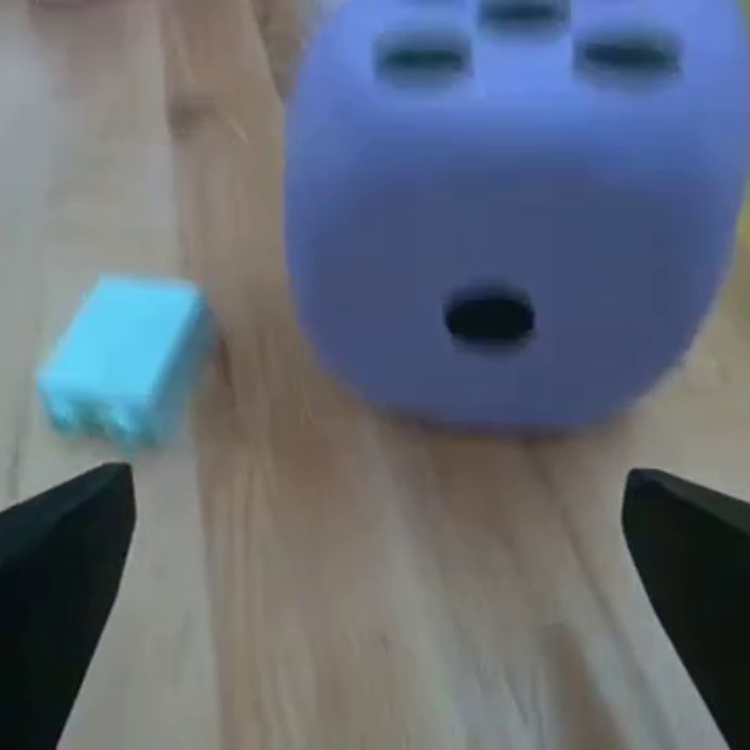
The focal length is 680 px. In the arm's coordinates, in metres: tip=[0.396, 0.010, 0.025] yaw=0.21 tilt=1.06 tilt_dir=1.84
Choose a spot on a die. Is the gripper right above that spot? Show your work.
Die: at (519, 132)
Spot straight below the gripper: (393, 596)
Error right in the picture ≈ 0.024 m
Error up in the picture ≈ 0.040 m
Picture right, in the arm's axes = (cos(yaw), sin(yaw)) = (cos(0.21), sin(0.21)) = (0.978, 0.208)
Picture up, in the arm's axes = (-sin(yaw), cos(yaw)) = (-0.208, 0.978)
Move = error right · picture right + error up · picture up = 0.024 · (0.978, 0.208) + 0.040 · (-0.208, 0.978) = (0.015, 0.044) m
Goal = tip + move = (0.396, 0.010) + (0.015, 0.044) = (0.411, 0.054) m
Distance to move = √(0.015² + 0.044²) = 0.046 m
Lined up (within 0.02 m)? 0.046 ≥ 0.02, so no
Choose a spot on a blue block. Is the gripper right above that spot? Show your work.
Blue block: at (117, 376)
Spot straight below the gripper: (393, 596)
Error right in the picture ≈ -0.064 m
Error up in the picture ≈ 0.050 m
Picture right, in the arm's axes = (cos(yaw), sin(yaw)) = (cos(0.21), sin(0.21)) = (0.978, 0.208)
Picture up, in the arm's axes = (-sin(yaw), cos(yaw)) = (-0.208, 0.978)
Move = error right · picture right + error up · picture up = -0.064 · (0.978, 0.208) + 0.050 · (-0.208, 0.978) = (-0.073, 0.036) m
Goal = tip + move = (0.396, 0.010) + (-0.073, 0.036) = (0.323, 0.046) m
Distance to move = √((-0.073)² + 0.036²) = 0.081 m
Lined up (within 0.02 m)? 0.081 ≥ 0.02, so no
